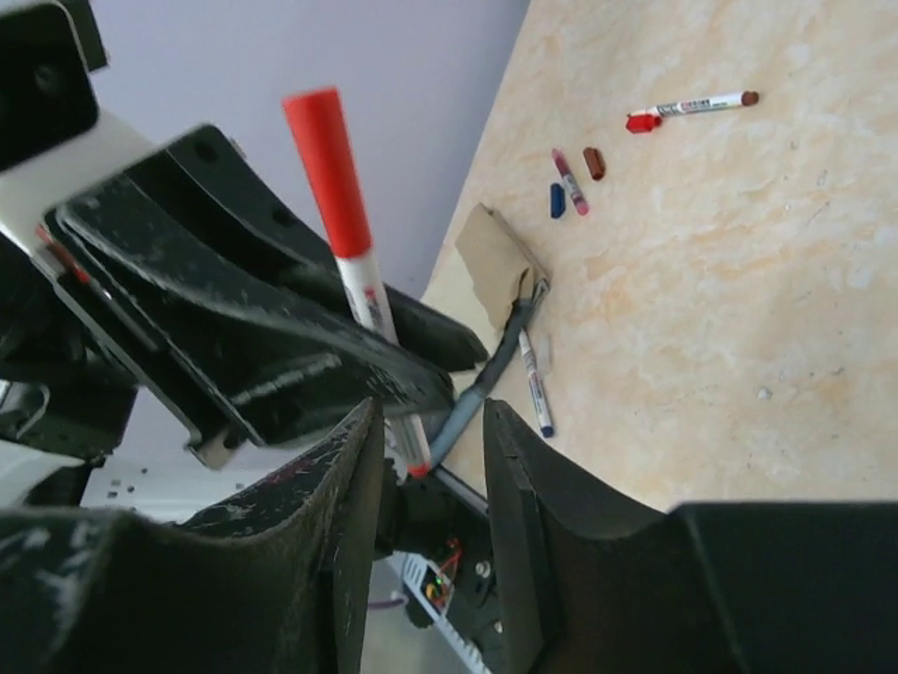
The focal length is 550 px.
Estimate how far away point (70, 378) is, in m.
0.253
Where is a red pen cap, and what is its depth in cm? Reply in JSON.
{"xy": [313, 113], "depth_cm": 12.0}
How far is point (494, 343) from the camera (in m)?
0.562
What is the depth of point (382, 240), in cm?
80.6
